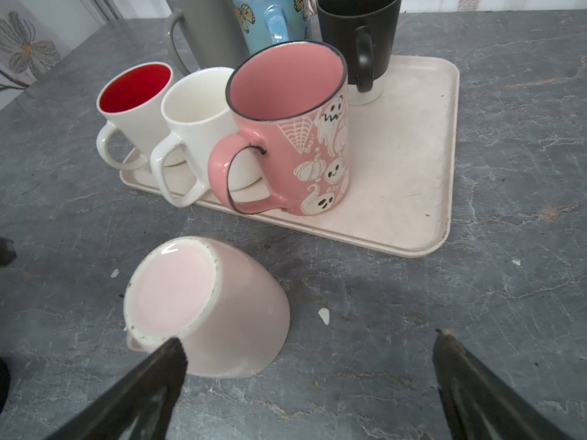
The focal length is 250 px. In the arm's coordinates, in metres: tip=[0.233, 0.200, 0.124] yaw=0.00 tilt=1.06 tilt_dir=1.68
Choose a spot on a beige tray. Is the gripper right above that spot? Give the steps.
Beige tray: at (391, 215)
Going straight down, the gripper lands at: (335, 369)
Offset right in the image ≈ 0.063 m
Offset up in the image ≈ 0.118 m
Image right, in the arm's axes = (cos(yaw), sin(yaw)) = (cos(0.00), sin(0.00)) = (1.000, 0.000)
Image up, in the arm's axes = (-sin(yaw), cos(yaw)) = (0.000, 1.000)
Move = offset right × image right + offset up × image up = 0.063 × (1.000, 0.000) + 0.118 × (0.000, 1.000) = (0.063, 0.118) m
Target = tip + move = (0.233, 0.200) + (0.063, 0.118) = (0.296, 0.318) m
Distance to move = √(0.063² + 0.118²) = 0.134 m
Lined up (within 0.02 m)? 0.134 ≥ 0.02, so no
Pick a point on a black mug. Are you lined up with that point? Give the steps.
Black mug: at (356, 20)
Going straight down, the gripper lands at: (335, 369)
Offset right in the image ≈ 0.048 m
Offset up in the image ≈ 0.259 m
Image right, in the arm's axes = (cos(yaw), sin(yaw)) = (cos(0.00), sin(0.00)) = (1.000, 0.000)
Image up, in the arm's axes = (-sin(yaw), cos(yaw)) = (0.000, 1.000)
Move = offset right × image right + offset up × image up = 0.048 × (1.000, 0.000) + 0.259 × (0.000, 1.000) = (0.048, 0.259) m
Target = tip + move = (0.233, 0.200) + (0.048, 0.259) = (0.281, 0.459) m
Distance to move = √(0.048² + 0.259²) = 0.263 m
Lined up (within 0.02 m)? 0.263 ≥ 0.02, so no
